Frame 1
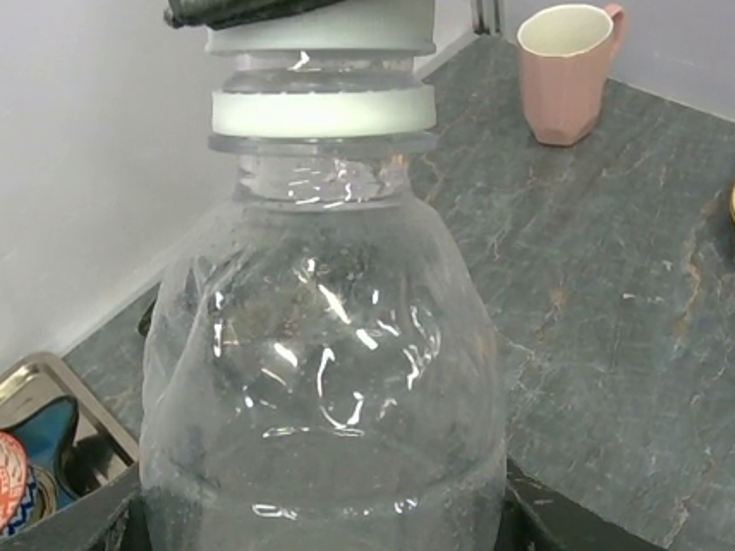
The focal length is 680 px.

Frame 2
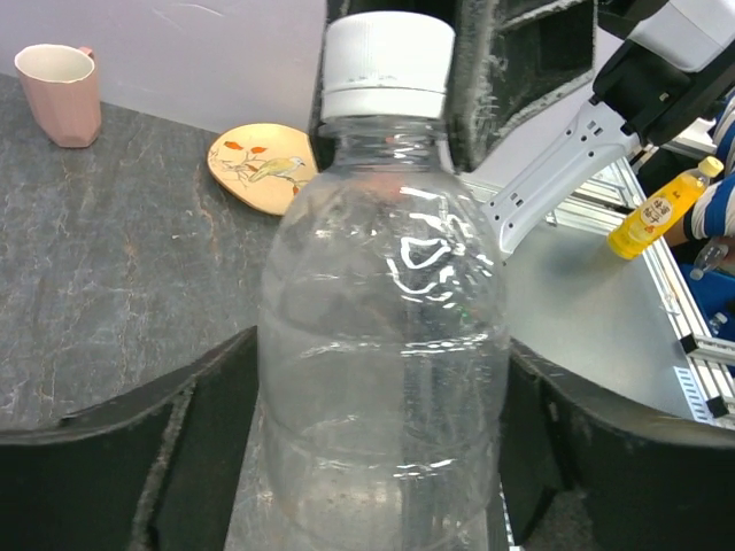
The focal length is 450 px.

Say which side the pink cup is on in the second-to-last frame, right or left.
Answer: right
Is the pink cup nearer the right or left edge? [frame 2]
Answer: left
